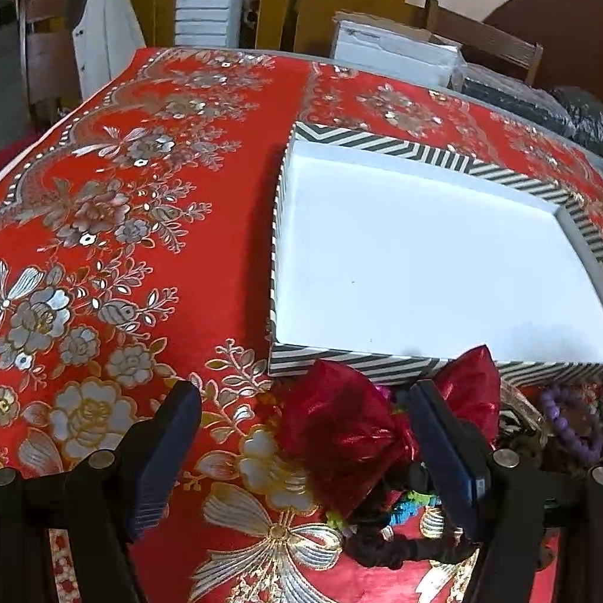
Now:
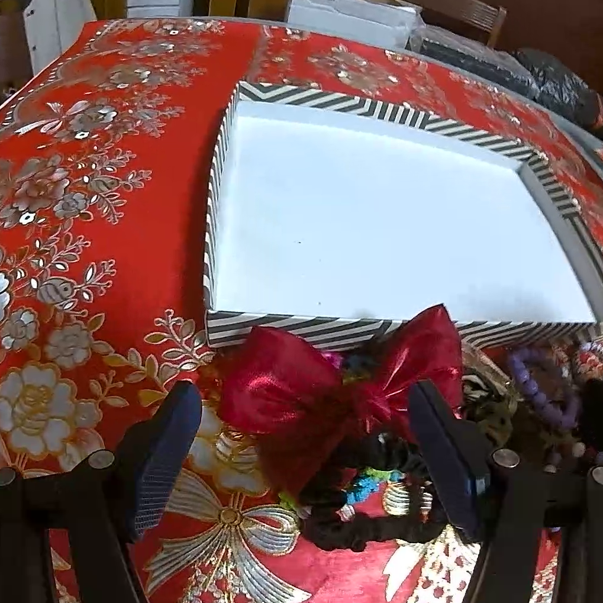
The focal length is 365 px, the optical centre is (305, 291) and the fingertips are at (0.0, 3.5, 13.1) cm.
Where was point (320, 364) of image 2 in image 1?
[374, 396]
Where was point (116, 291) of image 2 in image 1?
[178, 317]
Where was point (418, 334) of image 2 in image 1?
[462, 372]
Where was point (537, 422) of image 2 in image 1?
[565, 456]
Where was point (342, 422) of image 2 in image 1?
[389, 450]
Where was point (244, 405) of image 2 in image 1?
[299, 431]
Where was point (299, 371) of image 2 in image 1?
[354, 402]
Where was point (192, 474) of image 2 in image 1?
[245, 492]
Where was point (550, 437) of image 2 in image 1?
[576, 470]
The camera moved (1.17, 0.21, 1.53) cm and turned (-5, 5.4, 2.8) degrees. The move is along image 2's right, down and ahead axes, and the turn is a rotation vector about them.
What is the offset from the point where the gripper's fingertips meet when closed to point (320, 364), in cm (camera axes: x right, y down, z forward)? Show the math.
In image 1: (374, 396)
Lens distortion: too large to triangulate
Estimated depth ≈ 14.4 cm
Right of the camera = (x − centre x) × depth / focal length = (320 − 305) × 14.4 / 365 = 0.6 cm
Down from the camera = (y − centre y) × depth / focal length = (364 − 291) × 14.4 / 365 = 2.9 cm
Offset = (right, down, depth) − fingertips = (0.6, 2.9, 14.4) − (0.0, 3.5, 13.1) = (0.6, -0.6, 1.3) cm
If I closed now, would that point be between the fingertips? maybe
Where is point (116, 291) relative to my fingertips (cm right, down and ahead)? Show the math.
In image 1: (178, 317)
Lens distortion: too large to triangulate
Estimated depth ≈ 18.4 cm
Right of the camera ≈ -10.5 cm
Down from the camera ≈ 0.0 cm
Offset = (right, down, depth) − fingertips = (-10.5, 0.0, 18.4) − (0.0, 3.5, 13.1) = (-10.5, -3.5, 5.3) cm
If I closed now, would that point be between the fingertips? no
